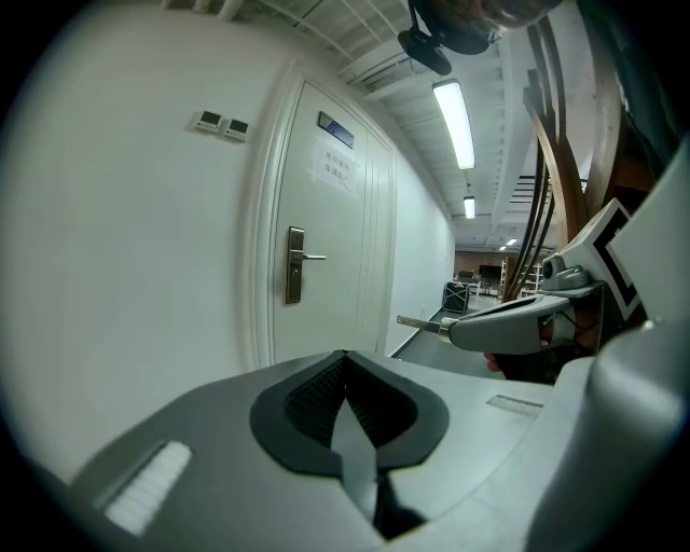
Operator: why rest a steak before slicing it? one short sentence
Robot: Resting helps the meat hold on to its juices when it's cut.
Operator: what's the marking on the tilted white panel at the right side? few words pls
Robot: thick black square outline
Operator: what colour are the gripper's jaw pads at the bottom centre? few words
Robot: black
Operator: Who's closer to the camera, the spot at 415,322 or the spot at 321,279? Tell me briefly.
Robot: The spot at 415,322, it seems.
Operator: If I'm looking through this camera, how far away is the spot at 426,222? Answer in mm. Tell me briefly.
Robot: It's roughly 2016 mm from the lens.
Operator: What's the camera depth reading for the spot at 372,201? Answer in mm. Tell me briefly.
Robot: Roughly 1048 mm.
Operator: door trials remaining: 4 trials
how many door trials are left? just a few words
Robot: 4 trials
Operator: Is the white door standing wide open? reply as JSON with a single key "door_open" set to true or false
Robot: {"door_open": false}
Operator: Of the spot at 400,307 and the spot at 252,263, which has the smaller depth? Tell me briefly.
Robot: The spot at 252,263, I think.
